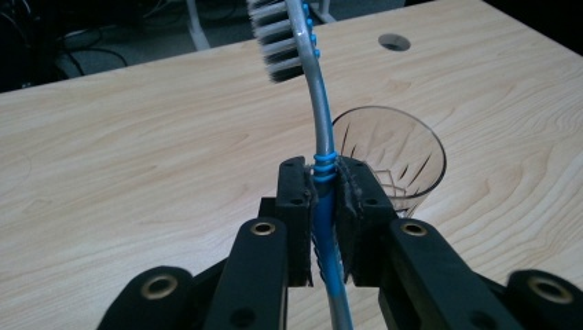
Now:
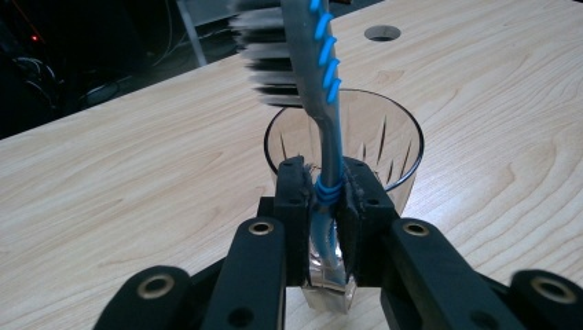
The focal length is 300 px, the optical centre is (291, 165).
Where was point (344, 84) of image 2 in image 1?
[358, 88]
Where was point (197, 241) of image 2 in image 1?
[229, 212]
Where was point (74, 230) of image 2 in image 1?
[113, 189]
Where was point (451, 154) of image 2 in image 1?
hidden
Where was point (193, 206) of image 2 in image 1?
[223, 181]
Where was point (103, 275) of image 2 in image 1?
[145, 232]
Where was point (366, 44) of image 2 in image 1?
[379, 51]
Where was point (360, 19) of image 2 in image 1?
[375, 24]
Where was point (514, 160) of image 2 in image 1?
[491, 176]
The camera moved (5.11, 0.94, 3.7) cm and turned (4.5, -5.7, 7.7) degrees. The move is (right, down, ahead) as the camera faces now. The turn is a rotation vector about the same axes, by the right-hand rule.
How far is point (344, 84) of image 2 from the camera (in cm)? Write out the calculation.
Match in image 1: (358, 88)
Lens distortion: small
Corrected for the turn = (358, 88) rotated by (-4.5, 5.7, -7.7) degrees = (379, 101)
Disparity in x = 379 − 344 = 35 px
Pixels from centre = 379 − 291 = 88 px
Depth = (focal length × move right − pixels from centre × move ahead) ÷ disparity = (300 × 5.11 − 88 × 3.7) ÷ 35 = (1533 − 325.6) ÷ 35 = 1207.4 ÷ 35 = 34.5 cm
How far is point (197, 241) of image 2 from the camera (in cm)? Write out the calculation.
Match in image 1: (229, 212)
Lens distortion: small
Corrected for the turn = (229, 212) rotated by (-4.5, 5.7, -7.7) degrees = (267, 242)
Disparity in x = 267 − 197 = 70 px
Pixels from centre = 267 − 291 = -24 px
Depth = (focal length × move right − pixels from centre × move ahead) ÷ disparity = (300 × 5.11 − (-24) × 3.7) ÷ 70 = (1533 − (-88.8)) ÷ 70 = 1621.8 ÷ 70 = 23.2 cm
